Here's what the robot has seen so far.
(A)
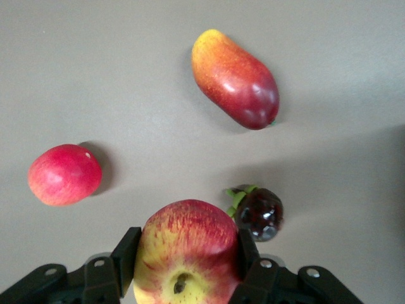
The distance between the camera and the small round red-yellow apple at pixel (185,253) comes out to 130 mm.
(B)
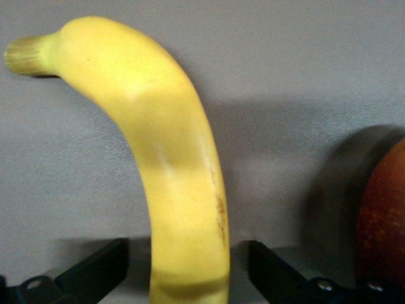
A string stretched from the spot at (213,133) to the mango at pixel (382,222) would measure 84 mm.
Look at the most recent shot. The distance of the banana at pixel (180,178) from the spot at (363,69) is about 113 mm.
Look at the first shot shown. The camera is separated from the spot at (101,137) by 333 mm.
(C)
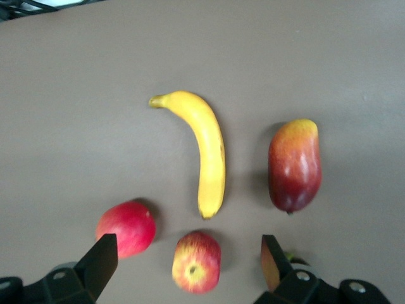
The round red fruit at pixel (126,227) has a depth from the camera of 316 mm.
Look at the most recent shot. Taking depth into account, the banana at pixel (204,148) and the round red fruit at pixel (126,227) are 143 mm apart.
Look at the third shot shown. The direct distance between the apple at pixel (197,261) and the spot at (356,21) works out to 380 mm.
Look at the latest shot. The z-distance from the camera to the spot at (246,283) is 372 mm.
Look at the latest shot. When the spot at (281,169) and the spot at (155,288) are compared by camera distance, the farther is the spot at (155,288).
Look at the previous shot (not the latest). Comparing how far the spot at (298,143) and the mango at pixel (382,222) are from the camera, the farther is the spot at (298,143).
